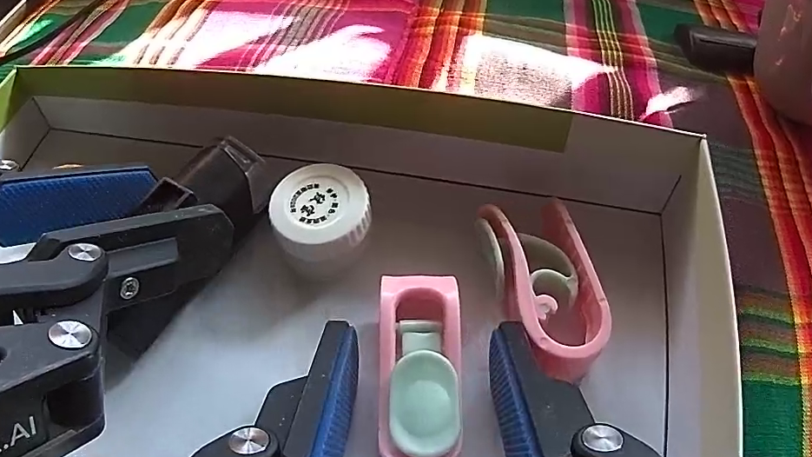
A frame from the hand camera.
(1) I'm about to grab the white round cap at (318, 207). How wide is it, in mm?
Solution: 26
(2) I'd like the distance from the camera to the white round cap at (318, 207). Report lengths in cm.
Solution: 13.6
